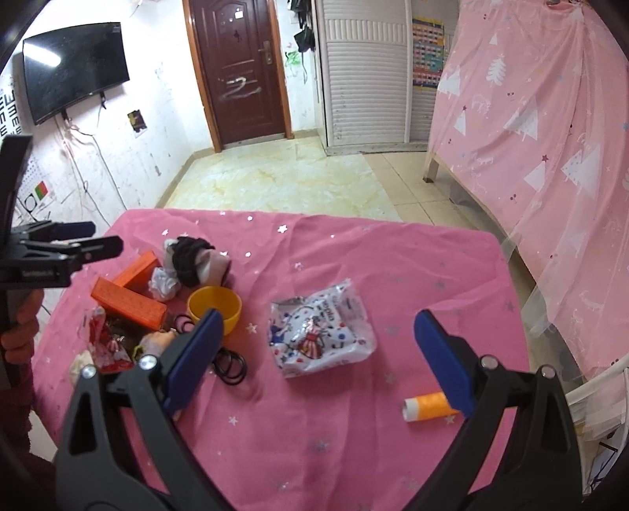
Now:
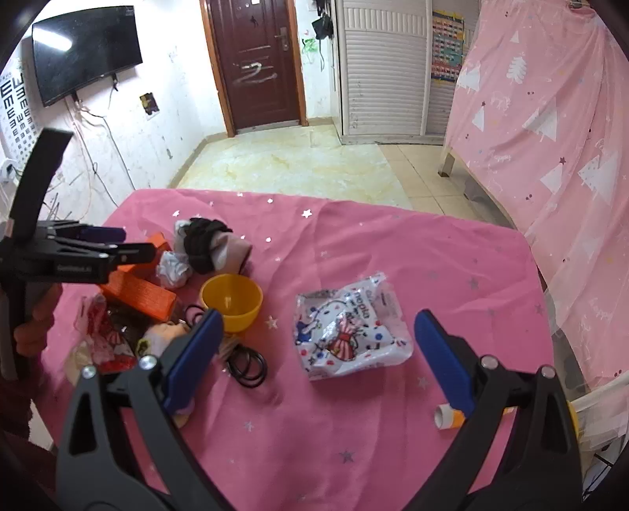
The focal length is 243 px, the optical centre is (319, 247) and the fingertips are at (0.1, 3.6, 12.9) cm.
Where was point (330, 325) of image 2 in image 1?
[299, 328]
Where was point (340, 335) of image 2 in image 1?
[307, 336]
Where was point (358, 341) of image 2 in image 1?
[324, 341]
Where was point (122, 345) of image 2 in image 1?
[120, 352]
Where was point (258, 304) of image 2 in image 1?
[237, 312]
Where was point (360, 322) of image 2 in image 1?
[325, 324]
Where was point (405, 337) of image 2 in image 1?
[366, 337]
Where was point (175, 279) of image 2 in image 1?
[166, 292]
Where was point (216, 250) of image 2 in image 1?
[200, 265]
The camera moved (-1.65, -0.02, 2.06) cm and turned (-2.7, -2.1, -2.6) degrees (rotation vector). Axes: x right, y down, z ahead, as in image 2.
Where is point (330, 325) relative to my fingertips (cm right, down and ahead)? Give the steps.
Match in image 1: (299, 328)
Lens distortion: small
Without the rotation = (299, 328) rotated by (2.7, 2.1, 2.6) degrees = (305, 315)
Parallax in x = 305 - 330 = -25 px
Pixels from centre = 305 - 319 = -14 px
Depth = (focal length × move right - pixels from centre × move ahead) / parallax = (243 × (-1.65) - (-14) × 2.06) / (-25) = (-400.95 - (-28.84)) / (-25) = -372.11 / (-25) = 14.9 cm
Right of the camera ≈ 0.7 cm
Down from the camera ≈ 5.0 cm
From the fingertips = (right, down, depth) - fingertips = (0.7, 5.0, 14.9) - (0.1, 3.6, 12.9) = (0.6, 1.4, 2.0) cm
Would the fingertips close on that exact spot? no
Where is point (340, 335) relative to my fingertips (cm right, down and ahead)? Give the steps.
Match in image 1: (307, 336)
Lens distortion: small
Without the rotation = (307, 336) rotated by (2.7, 2.1, 2.6) degrees = (312, 323)
Parallax in x = 312 - 340 = -28 px
Pixels from centre = 312 - 319 = -7 px
Depth = (focal length × move right - pixels from centre × move ahead) / parallax = (243 × (-1.65) - (-7) × 2.06) / (-28) = (-400.95 - (-14.42)) / (-28) = -386.53 / (-28) = 13.8 cm
Right of the camera ≈ 1.3 cm
Down from the camera ≈ 5.3 cm
From the fingertips = (right, down, depth) - fingertips = (1.3, 5.3, 13.8) - (0.1, 3.6, 12.9) = (1.2, 1.7, 0.9) cm
Would the fingertips close on that exact spot? maybe
